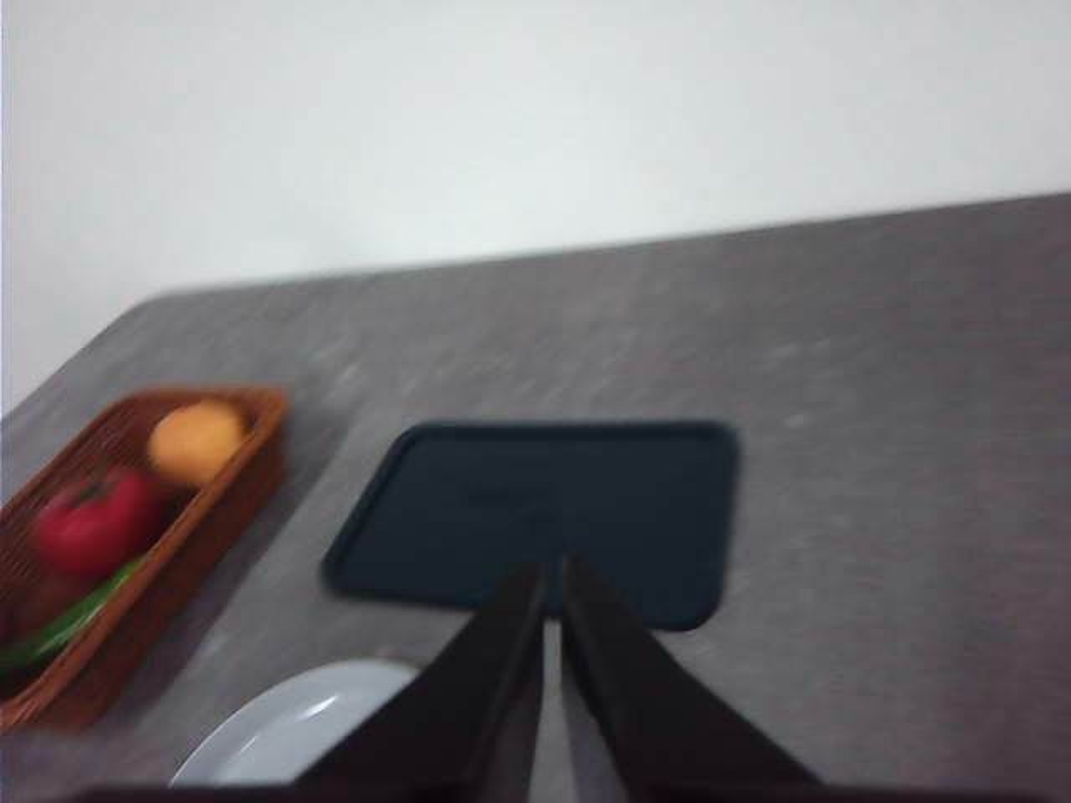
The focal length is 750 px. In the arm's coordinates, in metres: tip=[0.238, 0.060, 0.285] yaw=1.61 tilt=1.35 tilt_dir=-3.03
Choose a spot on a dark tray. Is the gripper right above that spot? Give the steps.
Dark tray: at (554, 502)
Going straight down, the gripper lands: below the picture
Error right in the picture ~ -0.071 m
Error up in the picture ~ 0.289 m
Picture right, in the arm's axes = (cos(yaw), sin(yaw)) = (cos(1.61), sin(1.61)) = (-0.039, 0.999)
Picture up, in the arm's axes = (-sin(yaw), cos(yaw)) = (-0.999, -0.039)
Move = error right * picture right + error up * picture up = -0.071 * (-0.039, 0.999) + 0.289 * (-0.999, -0.039) = (-0.286, -0.082) m
New position = tip + move = (0.238, 0.060) + (-0.286, -0.082) = (-0.048, -0.022) m
Distance to move = sqrt((-0.286)**2 + (-0.082)**2) = 0.298 m
Lined up (within 0.02 m)? 0.298 >= 0.02, so no
